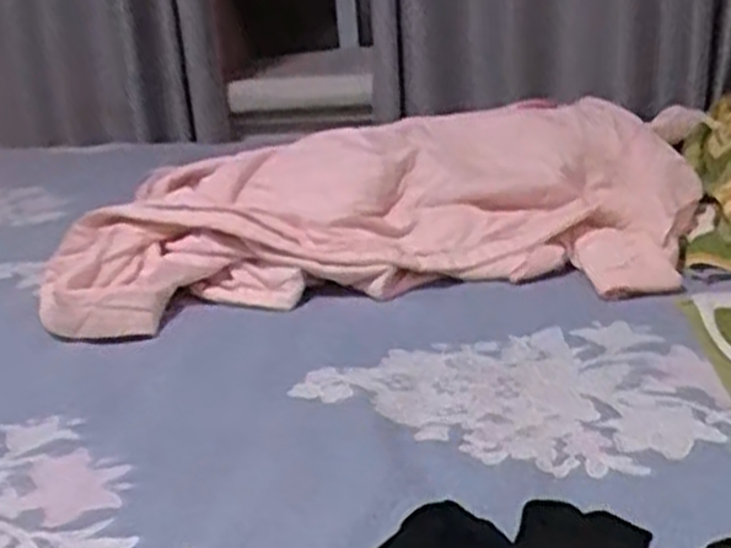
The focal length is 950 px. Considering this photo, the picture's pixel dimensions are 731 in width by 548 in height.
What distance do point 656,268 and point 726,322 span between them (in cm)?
13.2

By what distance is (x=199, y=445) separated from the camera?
881 millimetres

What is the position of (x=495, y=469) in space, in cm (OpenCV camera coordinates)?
(11.2, 16.9, 81.9)

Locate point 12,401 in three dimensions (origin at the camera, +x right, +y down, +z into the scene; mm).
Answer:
(-377, 136, 1033)

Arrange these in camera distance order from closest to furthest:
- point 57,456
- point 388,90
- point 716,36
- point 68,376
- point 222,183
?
1. point 57,456
2. point 68,376
3. point 222,183
4. point 716,36
5. point 388,90

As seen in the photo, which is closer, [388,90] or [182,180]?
[182,180]

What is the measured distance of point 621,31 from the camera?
228.5cm

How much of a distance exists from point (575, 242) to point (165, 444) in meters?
0.577

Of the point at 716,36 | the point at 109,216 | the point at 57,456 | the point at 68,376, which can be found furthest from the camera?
the point at 716,36

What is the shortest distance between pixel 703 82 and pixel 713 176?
0.978 m

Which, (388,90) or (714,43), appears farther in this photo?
(388,90)

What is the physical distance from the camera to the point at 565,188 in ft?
4.171

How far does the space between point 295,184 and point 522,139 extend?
35.2cm

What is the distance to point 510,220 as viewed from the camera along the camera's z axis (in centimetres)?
122.7

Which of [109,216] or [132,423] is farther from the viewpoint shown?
[109,216]

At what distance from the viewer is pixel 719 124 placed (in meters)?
1.434

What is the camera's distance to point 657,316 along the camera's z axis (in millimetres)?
1045

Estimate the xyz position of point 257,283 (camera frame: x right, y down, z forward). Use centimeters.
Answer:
(-13.4, 1.1, 119.0)

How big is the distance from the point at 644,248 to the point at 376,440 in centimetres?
47.8

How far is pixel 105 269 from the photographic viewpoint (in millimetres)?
1169

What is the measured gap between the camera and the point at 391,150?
4.383 feet

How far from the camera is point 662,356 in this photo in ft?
3.168

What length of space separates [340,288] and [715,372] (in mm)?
463
